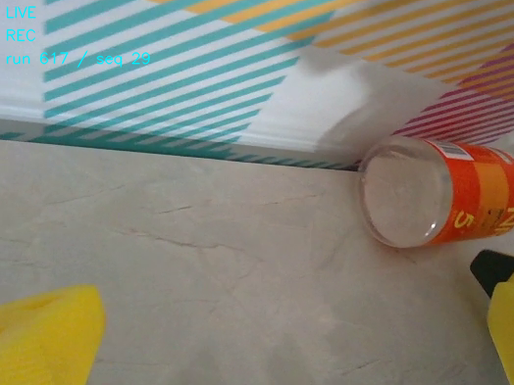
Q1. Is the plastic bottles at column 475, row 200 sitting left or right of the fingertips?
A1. It's right for the plastic bottles at column 475, row 200.

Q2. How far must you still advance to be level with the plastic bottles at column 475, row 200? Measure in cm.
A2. Roughly 9.7cm ahead of the tips.

